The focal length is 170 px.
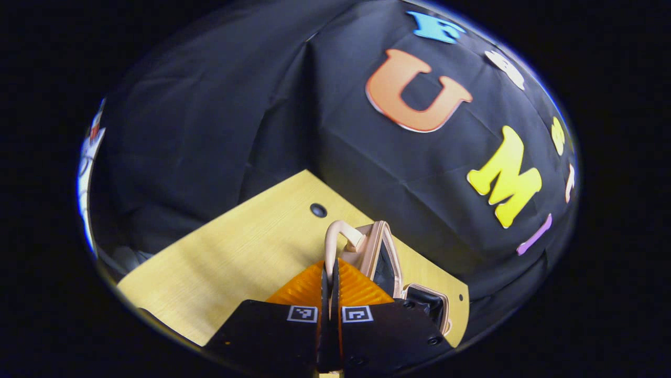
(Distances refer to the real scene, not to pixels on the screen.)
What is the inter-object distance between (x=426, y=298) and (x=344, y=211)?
1.260 feet

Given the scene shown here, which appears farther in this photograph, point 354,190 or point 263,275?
point 354,190

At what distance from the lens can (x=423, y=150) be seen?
0.41m

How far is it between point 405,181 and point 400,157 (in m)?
0.08

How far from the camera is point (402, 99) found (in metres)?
0.37

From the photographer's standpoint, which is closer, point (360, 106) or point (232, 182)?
point (360, 106)

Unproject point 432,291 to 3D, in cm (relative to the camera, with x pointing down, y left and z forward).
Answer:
(29.8, -25.6, 30.4)

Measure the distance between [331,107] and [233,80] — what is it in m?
0.30

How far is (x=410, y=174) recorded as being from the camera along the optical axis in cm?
44.7

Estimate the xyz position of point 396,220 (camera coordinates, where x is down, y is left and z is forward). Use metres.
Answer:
(0.113, -0.208, 0.524)

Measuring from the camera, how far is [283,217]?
344mm

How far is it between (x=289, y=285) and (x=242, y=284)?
0.557ft

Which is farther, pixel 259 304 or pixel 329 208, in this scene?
pixel 329 208

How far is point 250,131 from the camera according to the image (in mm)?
450

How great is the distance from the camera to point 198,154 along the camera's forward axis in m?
0.38

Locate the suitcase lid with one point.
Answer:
(385, 252)

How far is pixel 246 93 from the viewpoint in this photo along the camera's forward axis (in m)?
0.35

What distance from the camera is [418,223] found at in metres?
0.50
